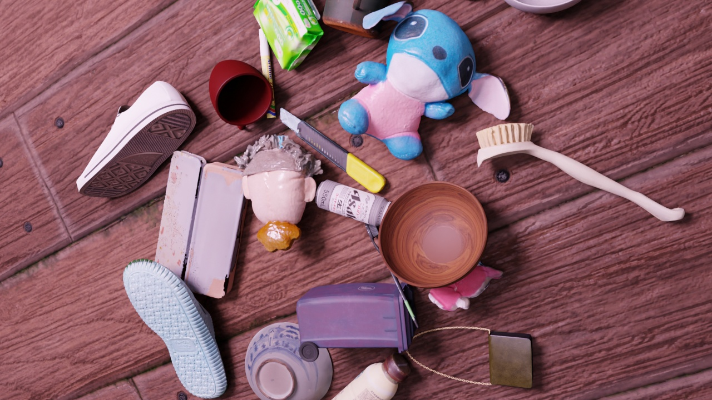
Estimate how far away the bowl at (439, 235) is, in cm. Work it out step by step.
Edge pixels: (378, 235), (487, 235)
Physical span parallel to the image plane ≈ 14.8 cm
Apparent span = 487 - 378 = 109 px
Focal length ≈ 510 px
Distance = focal length * physical span / apparent span = 510 * 14.8 / 109 = 69.2 cm
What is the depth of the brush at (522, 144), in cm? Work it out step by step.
Edge pixels: (478, 150), (684, 211)
Physical span parallel to the image plane ≈ 27.5 cm
Apparent span = sqrt((684 - 478)^2 + (211 - 150)^2) = 215 px
Distance = focal length * physical span / apparent span = 510 * 27.5 / 215 = 65.2 cm
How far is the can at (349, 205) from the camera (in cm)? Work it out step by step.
Edge pixels: (316, 190), (384, 213)
Physical span parallel to the image plane ≈ 10.4 cm
Apparent span = sqrt((384 - 316)^2 + (213 - 190)^2) = 72 px
Distance = focal length * physical span / apparent span = 510 * 10.4 / 72 = 73.7 cm
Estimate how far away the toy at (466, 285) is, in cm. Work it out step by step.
Edge pixels: (437, 306), (501, 271)
Physical span parallel to the image plane ≈ 10.2 cm
Apparent span = sqrt((501 - 437)^2 + (306 - 271)^2) = 73 px
Distance = focal length * physical span / apparent span = 510 * 10.2 / 73 = 71.3 cm
